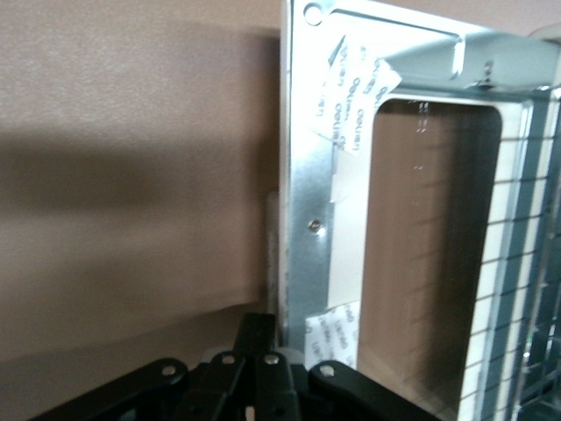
1. What's the depth to pixel (x=329, y=261)?
About 14.1 cm.
2. What's the depth to pixel (x=543, y=231)?
About 20.9 cm.
3. What's the depth to pixel (x=27, y=372)?
About 13.1 cm.
4. What's the depth to pixel (x=230, y=96)?
About 14.8 cm.
5. What's the depth to pixel (x=169, y=236)?
About 14.7 cm.
6. What's the depth to pixel (x=544, y=273)?
About 21.9 cm.
7. Say the depth of pixel (x=252, y=241).
About 16.6 cm.
8. How long would a straight line from pixel (x=252, y=241) to pixel (x=230, y=96) be?
About 6.8 cm.
